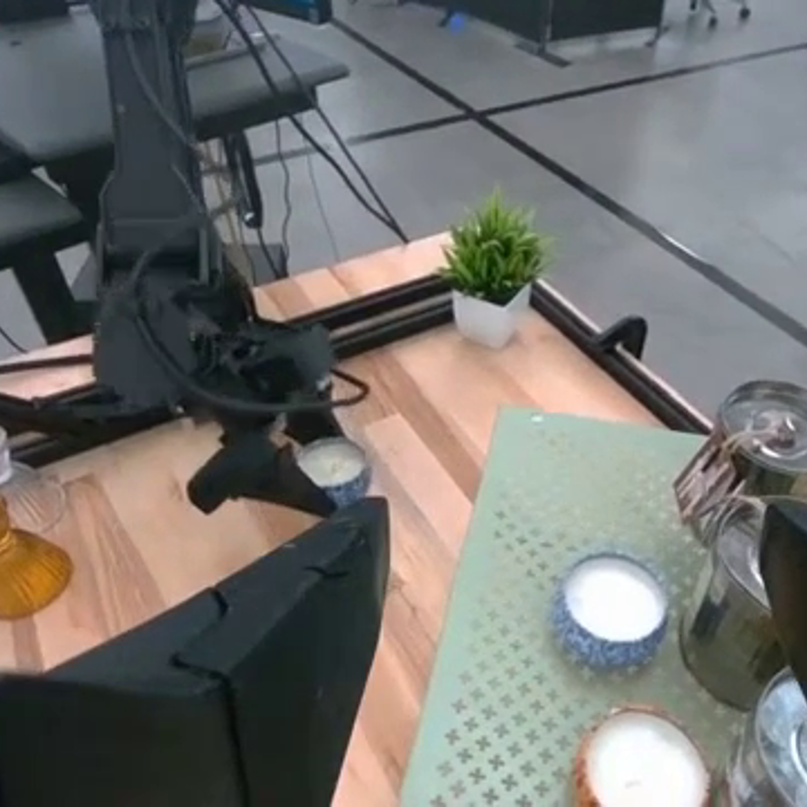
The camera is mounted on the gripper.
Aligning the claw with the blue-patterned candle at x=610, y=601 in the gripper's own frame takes 4.3 centimetres to the right and 17.7 centimetres down.
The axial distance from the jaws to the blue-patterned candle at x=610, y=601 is 23.0 centimetres.
